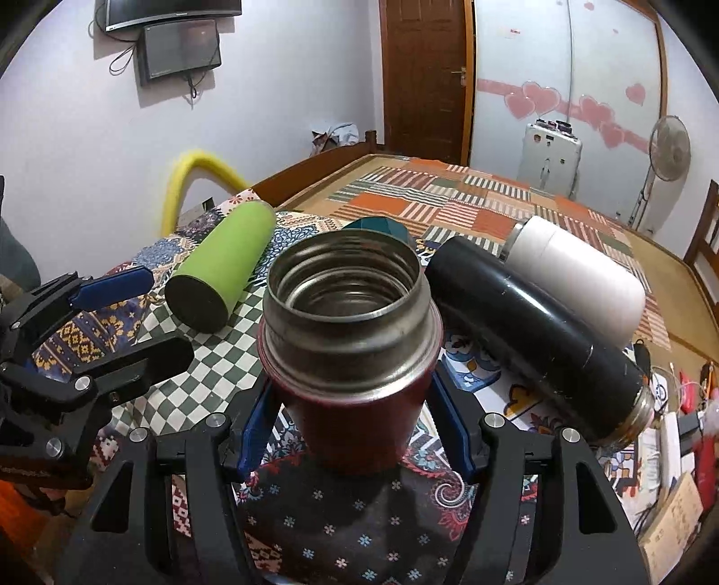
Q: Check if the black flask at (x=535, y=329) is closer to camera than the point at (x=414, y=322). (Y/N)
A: N
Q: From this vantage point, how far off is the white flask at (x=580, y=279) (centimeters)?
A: 15.6 centimeters
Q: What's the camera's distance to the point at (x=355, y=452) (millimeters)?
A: 96 millimeters
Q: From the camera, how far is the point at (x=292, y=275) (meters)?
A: 0.092 meters
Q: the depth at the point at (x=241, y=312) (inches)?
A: 9.8 inches
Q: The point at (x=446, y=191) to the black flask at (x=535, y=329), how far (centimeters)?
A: 87.1 centimeters
